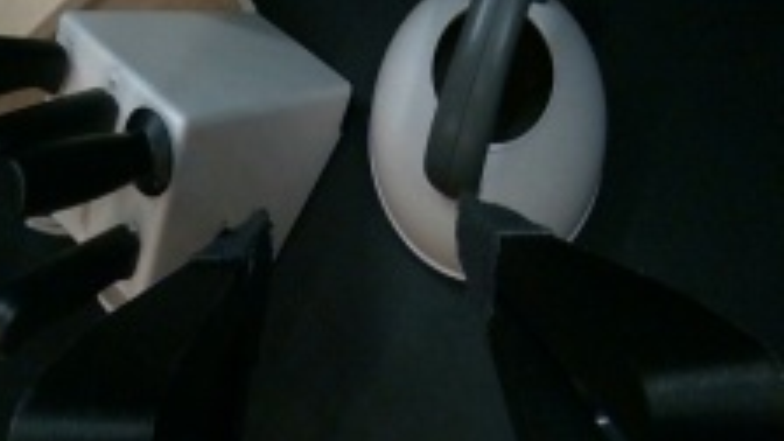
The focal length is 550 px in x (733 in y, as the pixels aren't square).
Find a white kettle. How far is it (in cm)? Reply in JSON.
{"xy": [516, 120], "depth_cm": 24.1}
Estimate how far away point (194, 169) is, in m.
0.208
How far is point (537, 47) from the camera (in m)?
0.249
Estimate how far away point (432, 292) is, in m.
0.297
